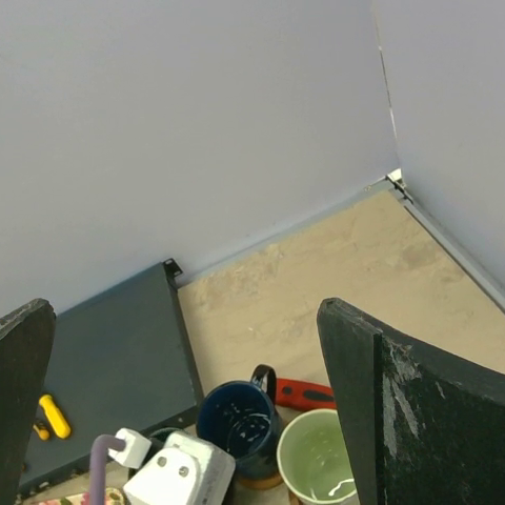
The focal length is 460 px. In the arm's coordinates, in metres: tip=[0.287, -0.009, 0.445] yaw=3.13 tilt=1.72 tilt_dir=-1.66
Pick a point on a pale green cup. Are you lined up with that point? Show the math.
Pale green cup: pixel (314, 458)
Spot straight below the gripper: below the picture
Gap right in the picture ≈ -0.046 m
Gap up in the picture ≈ 0.117 m
Picture right, in the arm's axes = (cos(yaw), sin(yaw)) = (cos(3.13), sin(3.13)) = (-1.000, 0.012)
Picture up, in the arm's axes = (-sin(yaw), cos(yaw)) = (-0.012, -1.000)
Move = gap right * picture right + gap up * picture up = -0.046 * (-1.000, 0.012) + 0.117 * (-0.012, -1.000) = (0.045, -0.118) m
Goal = tip + move = (0.287, -0.009) + (0.045, -0.118) = (0.332, -0.127) m
Length of the move = sqrt(0.045^2 + (-0.118)^2) = 0.126 m
Lined up (within 0.02 m)? 0.126 >= 0.02, so no
